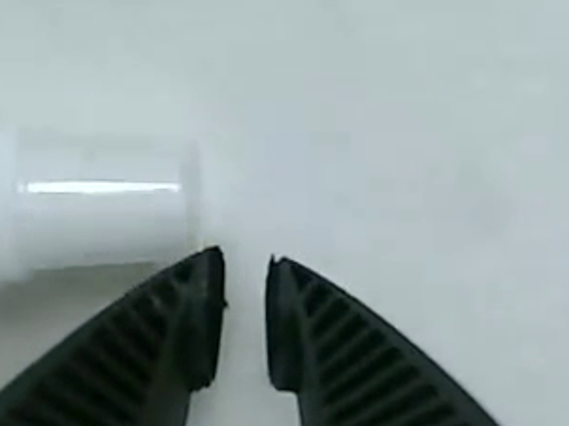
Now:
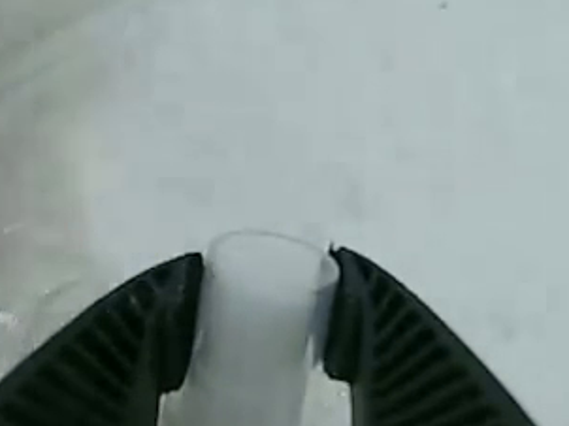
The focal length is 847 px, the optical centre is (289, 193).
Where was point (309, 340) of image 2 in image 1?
moved
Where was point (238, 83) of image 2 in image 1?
out of view
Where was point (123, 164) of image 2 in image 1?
out of view
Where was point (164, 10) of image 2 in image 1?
out of view
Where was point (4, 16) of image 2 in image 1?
out of view
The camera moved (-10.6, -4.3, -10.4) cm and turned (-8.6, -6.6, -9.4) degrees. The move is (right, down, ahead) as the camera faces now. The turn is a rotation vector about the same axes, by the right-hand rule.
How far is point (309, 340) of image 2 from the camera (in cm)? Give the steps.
Same point in image 1: it moved, so can't triangulate
Estimated depth ≈ 13.5 cm
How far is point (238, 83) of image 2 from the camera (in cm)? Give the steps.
Same point in image 1: out of view, so can't triangulate
Estimated depth ≈ 23.3 cm
